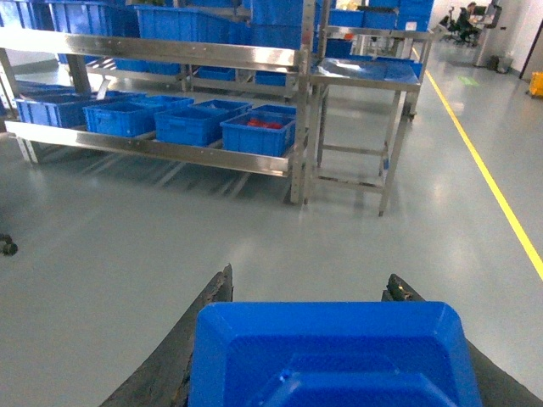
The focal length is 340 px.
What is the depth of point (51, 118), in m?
2.123
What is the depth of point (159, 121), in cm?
201.4
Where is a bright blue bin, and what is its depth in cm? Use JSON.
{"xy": [265, 354], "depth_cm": 5.9}
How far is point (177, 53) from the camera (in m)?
1.713
